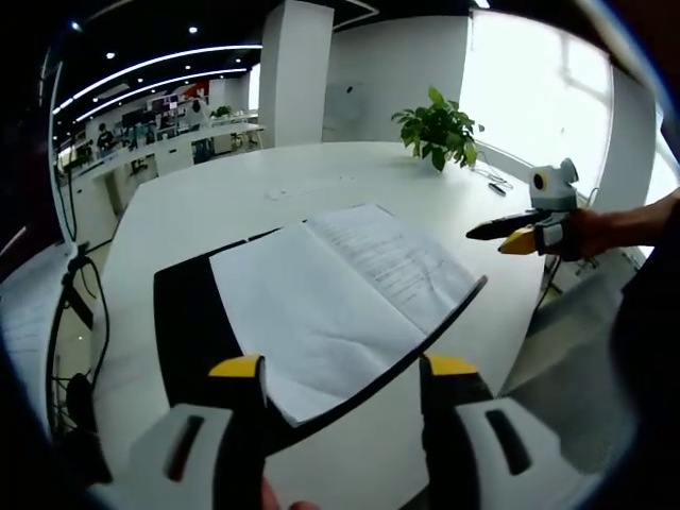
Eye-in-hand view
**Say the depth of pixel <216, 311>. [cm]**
24.9 centimetres

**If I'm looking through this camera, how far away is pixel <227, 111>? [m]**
4.057 metres

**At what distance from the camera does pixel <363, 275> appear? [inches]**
12.6 inches

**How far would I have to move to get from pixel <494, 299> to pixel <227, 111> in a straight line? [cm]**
598.4 centimetres

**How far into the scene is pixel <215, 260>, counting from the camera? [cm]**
32.5 centimetres

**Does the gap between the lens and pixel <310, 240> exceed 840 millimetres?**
no

